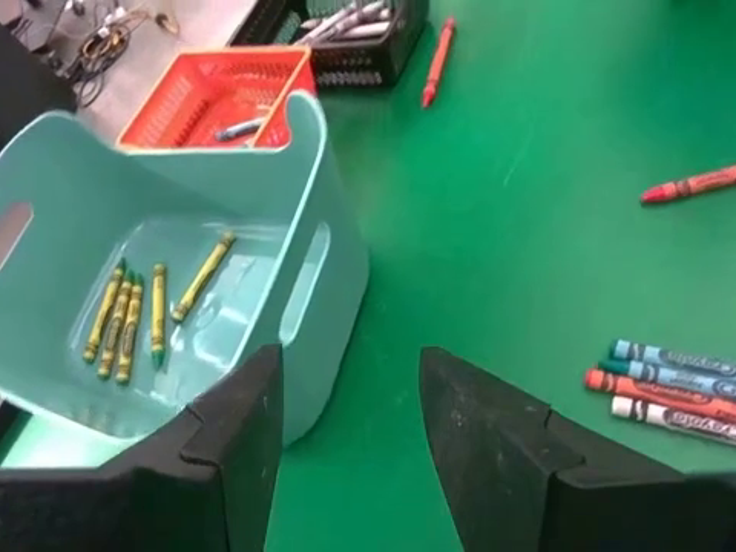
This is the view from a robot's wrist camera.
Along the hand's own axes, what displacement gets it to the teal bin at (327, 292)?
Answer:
0.001 meters to the left; 0.036 meters down; 0.139 meters forward
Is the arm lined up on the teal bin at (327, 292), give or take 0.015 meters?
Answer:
no
